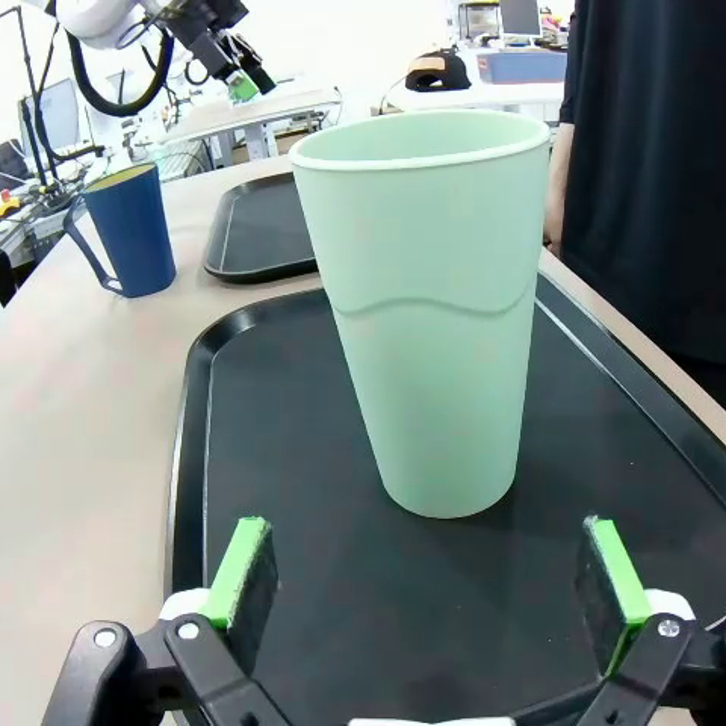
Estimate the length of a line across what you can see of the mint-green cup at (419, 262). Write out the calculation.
True size ≈ 17.4 cm
Edge pixels: (419, 112), (419, 513)
Apparent size = 513 − 112 = 401 px
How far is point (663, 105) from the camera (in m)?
0.379
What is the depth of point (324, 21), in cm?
398.2
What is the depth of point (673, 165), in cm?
39.8
